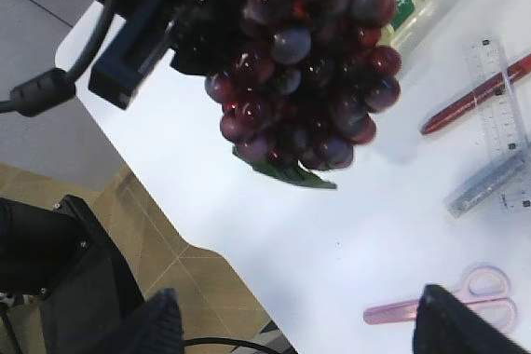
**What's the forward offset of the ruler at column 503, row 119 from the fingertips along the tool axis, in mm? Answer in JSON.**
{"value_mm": 284}

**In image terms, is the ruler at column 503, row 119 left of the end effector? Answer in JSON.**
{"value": false}

